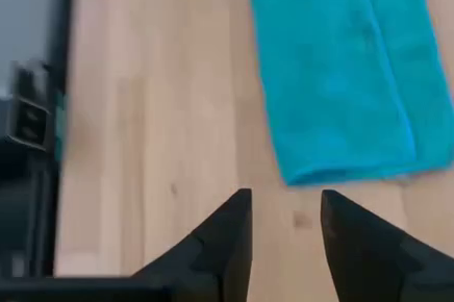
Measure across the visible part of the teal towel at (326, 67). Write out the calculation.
Actual size ≈ 16.7 cm
Edge pixels: (262, 78), (437, 49)
Size in the image = √((437 − 262)² + (78 − 49)²) = 177 px
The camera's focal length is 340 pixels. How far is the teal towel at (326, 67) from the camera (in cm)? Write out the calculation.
Distance = focal length × actual size ÷ size in the image = 340 × 16.7 ÷ 177 = 32.1 cm
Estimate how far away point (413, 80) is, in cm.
31.2
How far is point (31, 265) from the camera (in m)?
0.33
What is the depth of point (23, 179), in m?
0.35
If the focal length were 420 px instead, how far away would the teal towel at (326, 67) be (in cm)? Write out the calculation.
Distance = focal length × actual size ÷ size in the image = 420 × 16.7 ÷ 177 = 39.6 cm
